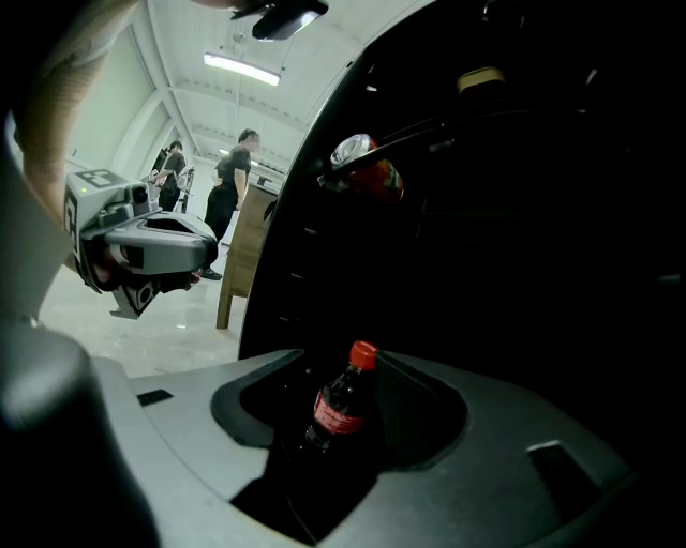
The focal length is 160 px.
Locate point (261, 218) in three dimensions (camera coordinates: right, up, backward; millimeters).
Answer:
(-421, 257, -744)

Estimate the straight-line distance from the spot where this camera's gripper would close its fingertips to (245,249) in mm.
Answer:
806

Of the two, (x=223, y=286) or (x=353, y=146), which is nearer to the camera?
(x=353, y=146)

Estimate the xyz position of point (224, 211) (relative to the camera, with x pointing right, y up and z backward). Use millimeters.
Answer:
(-1212, 592, -1366)

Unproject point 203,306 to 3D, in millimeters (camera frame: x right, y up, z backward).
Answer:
(-924, -240, -848)

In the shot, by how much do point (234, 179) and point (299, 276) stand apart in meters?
1.769

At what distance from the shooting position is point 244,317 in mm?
212

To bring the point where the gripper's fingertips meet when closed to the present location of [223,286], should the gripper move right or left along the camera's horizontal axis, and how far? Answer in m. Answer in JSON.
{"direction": "left", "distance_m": 0.602}

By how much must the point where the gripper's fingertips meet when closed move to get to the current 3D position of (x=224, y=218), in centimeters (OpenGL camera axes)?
(-122.1, 57.6, -129.0)

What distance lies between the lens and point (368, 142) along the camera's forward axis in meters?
0.166

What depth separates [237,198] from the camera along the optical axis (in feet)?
4.709

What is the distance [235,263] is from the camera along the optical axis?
71.4 centimetres

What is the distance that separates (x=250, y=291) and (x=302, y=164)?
0.200 m

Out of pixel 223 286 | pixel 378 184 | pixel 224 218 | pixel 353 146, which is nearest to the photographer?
pixel 353 146

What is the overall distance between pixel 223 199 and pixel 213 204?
0.388 feet

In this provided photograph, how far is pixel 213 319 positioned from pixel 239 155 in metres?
1.594

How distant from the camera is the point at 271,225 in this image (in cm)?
20.9

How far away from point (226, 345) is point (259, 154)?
536.7 centimetres

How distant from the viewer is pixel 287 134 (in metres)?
3.063

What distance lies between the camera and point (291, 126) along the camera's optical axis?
101.19 inches

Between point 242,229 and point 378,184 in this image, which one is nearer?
point 378,184

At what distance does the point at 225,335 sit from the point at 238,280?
0.294m

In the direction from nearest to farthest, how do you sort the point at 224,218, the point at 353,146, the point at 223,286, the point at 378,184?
the point at 353,146 → the point at 378,184 → the point at 223,286 → the point at 224,218

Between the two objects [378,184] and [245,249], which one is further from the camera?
[245,249]

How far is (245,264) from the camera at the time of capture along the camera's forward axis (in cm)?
74.6

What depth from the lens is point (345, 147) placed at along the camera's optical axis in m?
0.181
